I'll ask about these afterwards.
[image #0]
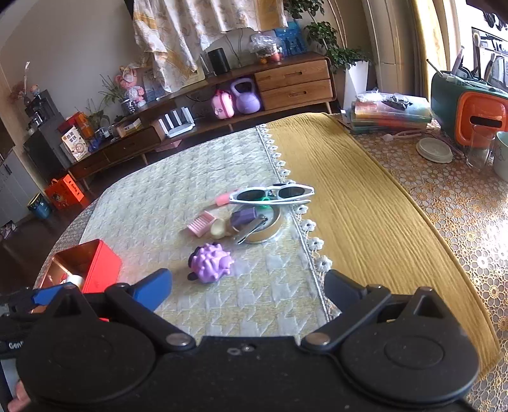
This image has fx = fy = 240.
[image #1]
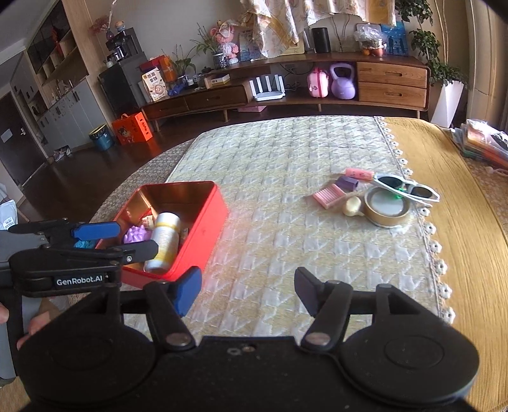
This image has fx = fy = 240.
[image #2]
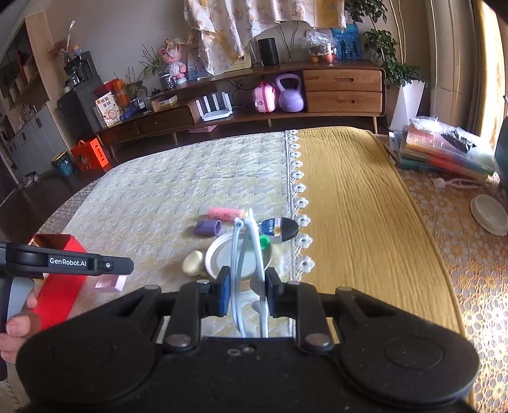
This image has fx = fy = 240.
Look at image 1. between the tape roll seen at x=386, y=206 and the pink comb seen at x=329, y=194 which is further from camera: the pink comb
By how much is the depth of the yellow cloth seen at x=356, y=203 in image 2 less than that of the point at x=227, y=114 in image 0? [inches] 50.2 inches
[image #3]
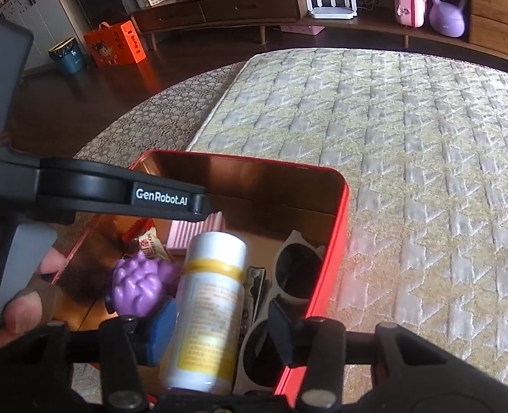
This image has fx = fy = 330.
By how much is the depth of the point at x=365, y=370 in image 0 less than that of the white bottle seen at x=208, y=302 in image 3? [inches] 5.8 inches
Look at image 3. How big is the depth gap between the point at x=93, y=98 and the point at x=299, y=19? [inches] 13.0 inches
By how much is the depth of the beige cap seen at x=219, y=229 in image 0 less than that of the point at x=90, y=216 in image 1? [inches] 46.1 inches
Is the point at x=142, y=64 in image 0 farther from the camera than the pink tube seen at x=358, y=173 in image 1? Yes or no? yes
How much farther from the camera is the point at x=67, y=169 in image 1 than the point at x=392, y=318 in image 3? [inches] 94.5 inches
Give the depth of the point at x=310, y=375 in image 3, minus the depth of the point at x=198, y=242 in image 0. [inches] -12.0 inches
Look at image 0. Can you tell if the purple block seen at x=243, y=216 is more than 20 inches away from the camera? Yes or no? no
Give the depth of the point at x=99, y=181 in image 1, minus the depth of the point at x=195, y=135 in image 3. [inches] 58.1 inches
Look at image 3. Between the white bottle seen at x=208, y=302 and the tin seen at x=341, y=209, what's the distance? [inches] 3.9 inches
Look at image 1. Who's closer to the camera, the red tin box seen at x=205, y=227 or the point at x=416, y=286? the point at x=416, y=286
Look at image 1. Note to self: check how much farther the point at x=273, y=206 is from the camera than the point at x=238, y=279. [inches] 3.3 inches
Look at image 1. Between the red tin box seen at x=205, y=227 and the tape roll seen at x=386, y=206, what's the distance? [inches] 10.6 inches
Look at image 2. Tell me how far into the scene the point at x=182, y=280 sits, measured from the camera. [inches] 10.8 inches
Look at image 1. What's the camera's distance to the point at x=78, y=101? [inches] 87.9 inches
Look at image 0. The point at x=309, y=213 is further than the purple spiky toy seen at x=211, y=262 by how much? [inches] 2.5 inches
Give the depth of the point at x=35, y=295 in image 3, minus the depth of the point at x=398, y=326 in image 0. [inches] 3.0 inches
